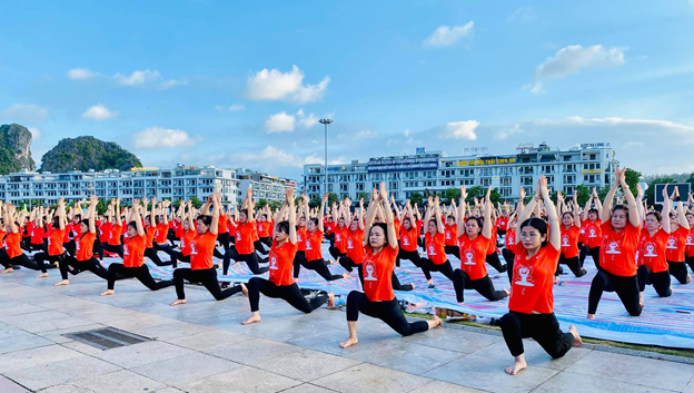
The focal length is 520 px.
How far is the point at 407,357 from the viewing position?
5668 millimetres

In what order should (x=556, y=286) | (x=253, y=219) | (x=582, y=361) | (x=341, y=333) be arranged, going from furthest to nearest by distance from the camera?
(x=253, y=219) > (x=556, y=286) > (x=341, y=333) > (x=582, y=361)

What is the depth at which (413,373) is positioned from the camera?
514 cm

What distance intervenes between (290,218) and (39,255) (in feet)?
28.5

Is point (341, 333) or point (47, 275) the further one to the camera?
point (47, 275)

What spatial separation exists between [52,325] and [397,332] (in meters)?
5.01

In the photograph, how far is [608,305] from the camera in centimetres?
803

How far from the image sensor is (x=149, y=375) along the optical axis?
5188mm

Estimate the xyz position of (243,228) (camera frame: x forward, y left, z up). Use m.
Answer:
(12.12, 2.41, -0.75)

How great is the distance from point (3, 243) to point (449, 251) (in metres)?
12.3

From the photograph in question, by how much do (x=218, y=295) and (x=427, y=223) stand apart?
180 inches

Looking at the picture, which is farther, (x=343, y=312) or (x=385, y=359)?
(x=343, y=312)

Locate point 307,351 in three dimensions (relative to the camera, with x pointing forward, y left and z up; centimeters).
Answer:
(602, 46, -178)

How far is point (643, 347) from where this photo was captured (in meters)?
5.82

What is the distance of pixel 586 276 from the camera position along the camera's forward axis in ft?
37.7

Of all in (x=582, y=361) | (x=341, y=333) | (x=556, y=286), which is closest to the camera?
(x=582, y=361)

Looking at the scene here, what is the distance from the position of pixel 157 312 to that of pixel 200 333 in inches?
74.2

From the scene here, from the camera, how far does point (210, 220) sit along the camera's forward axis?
8.90 m

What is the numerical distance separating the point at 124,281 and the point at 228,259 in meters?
2.41

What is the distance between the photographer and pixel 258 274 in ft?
40.4

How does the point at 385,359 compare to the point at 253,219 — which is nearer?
the point at 385,359

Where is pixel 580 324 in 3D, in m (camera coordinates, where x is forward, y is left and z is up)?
(6.81, -3.04, -1.67)

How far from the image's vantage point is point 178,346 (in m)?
6.31
